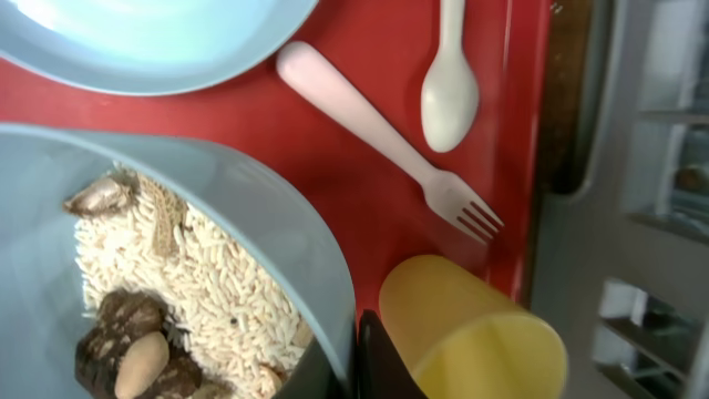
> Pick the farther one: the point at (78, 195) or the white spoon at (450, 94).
the white spoon at (450, 94)
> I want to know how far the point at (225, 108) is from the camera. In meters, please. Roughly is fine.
0.18 m
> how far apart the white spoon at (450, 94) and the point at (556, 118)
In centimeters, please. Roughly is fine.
8 cm
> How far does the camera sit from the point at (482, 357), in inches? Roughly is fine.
7 in
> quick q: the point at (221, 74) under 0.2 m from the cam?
yes
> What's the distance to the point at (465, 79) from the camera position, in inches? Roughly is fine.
8 in
